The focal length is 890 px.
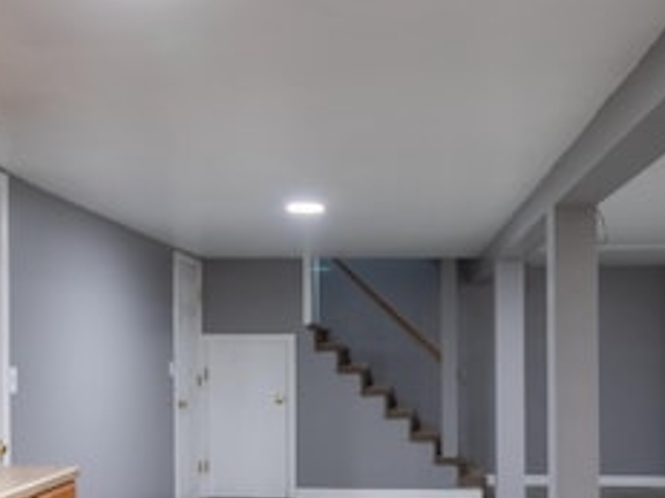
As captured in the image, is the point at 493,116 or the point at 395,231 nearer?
the point at 493,116

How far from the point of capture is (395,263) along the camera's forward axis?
9.40m

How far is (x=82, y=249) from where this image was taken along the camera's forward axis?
5.22m

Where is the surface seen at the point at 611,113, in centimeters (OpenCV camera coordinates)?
(91, -42, 301)

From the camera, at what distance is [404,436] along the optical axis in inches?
311

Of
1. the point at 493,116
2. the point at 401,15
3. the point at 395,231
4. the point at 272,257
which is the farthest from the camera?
the point at 272,257

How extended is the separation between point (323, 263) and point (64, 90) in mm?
6282

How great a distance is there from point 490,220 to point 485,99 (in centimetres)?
258

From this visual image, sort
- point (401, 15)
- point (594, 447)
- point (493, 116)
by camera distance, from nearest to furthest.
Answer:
point (401, 15)
point (493, 116)
point (594, 447)

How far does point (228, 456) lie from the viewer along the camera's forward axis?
797 cm

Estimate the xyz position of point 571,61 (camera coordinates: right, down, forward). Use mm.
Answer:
(693, -526, 2694)

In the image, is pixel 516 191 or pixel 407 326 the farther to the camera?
pixel 407 326

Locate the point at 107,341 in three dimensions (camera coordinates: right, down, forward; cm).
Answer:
(-143, 60, 561)

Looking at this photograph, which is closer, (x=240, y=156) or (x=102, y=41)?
(x=102, y=41)

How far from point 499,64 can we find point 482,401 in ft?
22.4

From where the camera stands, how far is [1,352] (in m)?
4.09

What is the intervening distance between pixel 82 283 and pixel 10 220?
38.7 inches

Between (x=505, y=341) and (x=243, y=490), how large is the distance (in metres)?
3.08

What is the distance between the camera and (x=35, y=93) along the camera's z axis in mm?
3030

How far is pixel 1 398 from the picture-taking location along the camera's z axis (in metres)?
4.05

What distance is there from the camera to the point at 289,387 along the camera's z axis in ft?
26.2

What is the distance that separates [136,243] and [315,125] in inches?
127

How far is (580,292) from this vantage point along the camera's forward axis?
405cm
